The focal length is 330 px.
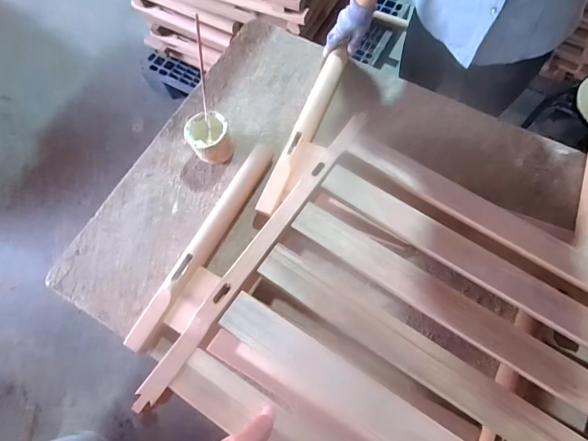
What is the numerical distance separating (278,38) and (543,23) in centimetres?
59.2

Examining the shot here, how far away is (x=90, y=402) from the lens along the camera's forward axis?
1383mm

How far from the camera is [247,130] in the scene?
78.7 cm

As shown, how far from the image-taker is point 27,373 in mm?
1386

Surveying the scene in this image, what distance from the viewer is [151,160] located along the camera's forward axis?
0.786m

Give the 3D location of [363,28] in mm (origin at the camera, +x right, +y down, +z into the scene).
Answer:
(160, -436, 748)

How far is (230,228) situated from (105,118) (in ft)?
4.820

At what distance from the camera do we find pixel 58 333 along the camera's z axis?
143.0 cm

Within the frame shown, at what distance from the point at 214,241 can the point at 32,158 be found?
5.299ft

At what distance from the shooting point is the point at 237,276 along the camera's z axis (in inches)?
20.38

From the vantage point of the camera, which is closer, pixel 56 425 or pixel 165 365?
pixel 165 365

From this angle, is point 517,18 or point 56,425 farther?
point 56,425

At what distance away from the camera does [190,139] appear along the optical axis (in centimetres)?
72.1

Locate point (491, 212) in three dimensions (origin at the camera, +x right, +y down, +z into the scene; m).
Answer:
(0.360, -0.015, 0.584)

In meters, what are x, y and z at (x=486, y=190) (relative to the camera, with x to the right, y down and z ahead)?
(0.419, -0.065, 0.696)

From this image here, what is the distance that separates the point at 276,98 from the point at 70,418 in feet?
4.755

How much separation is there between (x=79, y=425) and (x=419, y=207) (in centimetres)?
153.1

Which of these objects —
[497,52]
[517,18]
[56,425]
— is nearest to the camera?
[517,18]

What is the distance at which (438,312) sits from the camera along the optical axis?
0.534m

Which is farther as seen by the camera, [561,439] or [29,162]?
[29,162]

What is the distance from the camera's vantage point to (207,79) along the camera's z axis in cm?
86.2

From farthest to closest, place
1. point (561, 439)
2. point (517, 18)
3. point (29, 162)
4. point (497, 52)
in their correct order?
point (29, 162)
point (497, 52)
point (517, 18)
point (561, 439)

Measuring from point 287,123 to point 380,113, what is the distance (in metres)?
0.221
